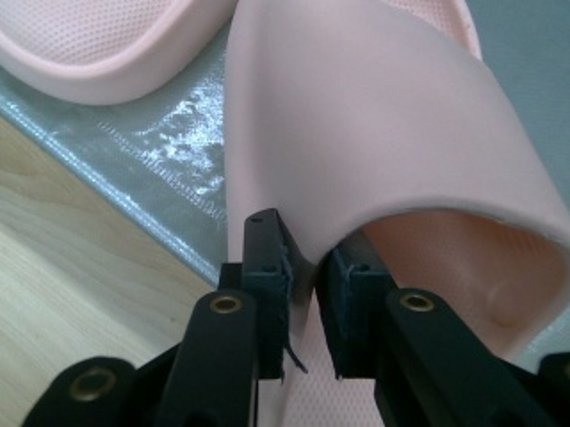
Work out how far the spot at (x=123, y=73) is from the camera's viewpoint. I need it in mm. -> ~156 millimetres
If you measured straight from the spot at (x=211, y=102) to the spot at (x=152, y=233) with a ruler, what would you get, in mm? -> ~66 millimetres
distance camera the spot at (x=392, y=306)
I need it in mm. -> ~70 millimetres
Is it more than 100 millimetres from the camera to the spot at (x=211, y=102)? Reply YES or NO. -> YES
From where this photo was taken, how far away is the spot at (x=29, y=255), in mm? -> ~325 millimetres
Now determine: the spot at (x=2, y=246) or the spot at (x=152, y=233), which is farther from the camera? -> the spot at (x=2, y=246)
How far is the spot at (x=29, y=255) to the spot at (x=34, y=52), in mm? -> ~240 millimetres
